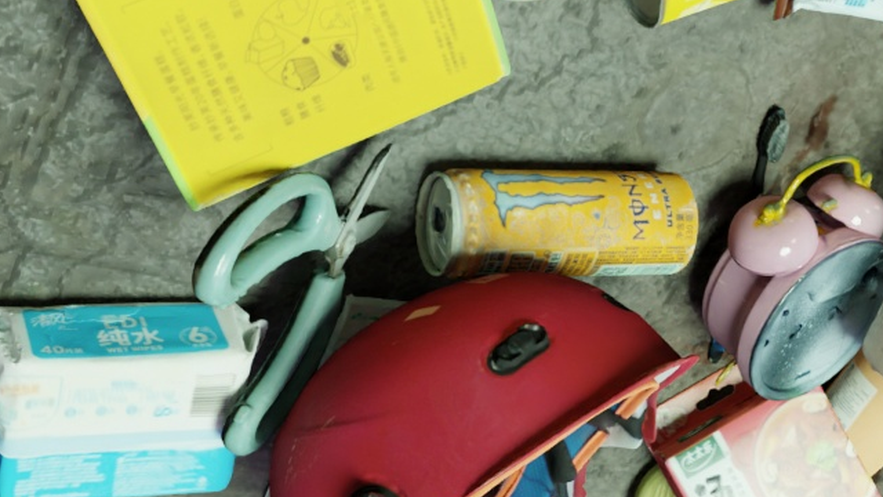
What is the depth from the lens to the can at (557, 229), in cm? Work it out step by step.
Edge pixels: (414, 221), (699, 221)
Physical size across the line of sight ≈ 15.3 cm
Apparent size = 699 - 414 = 285 px
Focal length ≈ 1270 px
Depth = focal length · physical size / apparent size = 1270 · 15.3 / 285 = 68.2 cm
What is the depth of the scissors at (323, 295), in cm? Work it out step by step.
Edge pixels: (388, 145), (238, 457)
Physical size across the line of sight ≈ 16.4 cm
Apparent size = √((388 - 238)² + (457 - 145)²) = 346 px
Depth = focal length · physical size / apparent size = 1270 · 16.4 / 346 = 60.2 cm
